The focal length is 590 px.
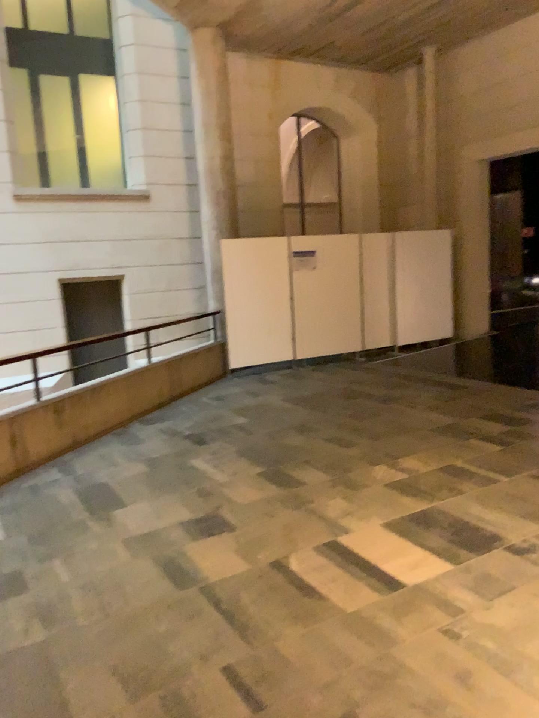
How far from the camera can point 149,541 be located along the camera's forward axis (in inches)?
136

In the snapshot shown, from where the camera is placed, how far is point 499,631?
8.09 feet

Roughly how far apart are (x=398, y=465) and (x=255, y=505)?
3.88ft

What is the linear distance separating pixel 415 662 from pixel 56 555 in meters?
2.07

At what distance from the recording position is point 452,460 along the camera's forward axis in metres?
4.44

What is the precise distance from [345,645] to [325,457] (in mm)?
2328

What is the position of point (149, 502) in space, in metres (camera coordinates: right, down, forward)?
(-0.83, 0.98, 4.03)

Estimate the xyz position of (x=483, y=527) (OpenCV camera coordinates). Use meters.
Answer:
(1.21, 0.97, 3.38)

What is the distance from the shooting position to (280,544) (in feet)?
10.9

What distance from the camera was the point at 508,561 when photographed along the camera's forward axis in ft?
9.90

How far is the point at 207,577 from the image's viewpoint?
301cm

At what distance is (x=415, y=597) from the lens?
8.98 feet

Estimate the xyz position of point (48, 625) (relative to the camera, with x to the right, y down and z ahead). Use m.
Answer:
(-1.01, 1.22, 2.70)

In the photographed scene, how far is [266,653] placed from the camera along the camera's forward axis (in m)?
2.40

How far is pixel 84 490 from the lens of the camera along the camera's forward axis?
14.1ft

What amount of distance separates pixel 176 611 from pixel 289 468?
1.91 meters
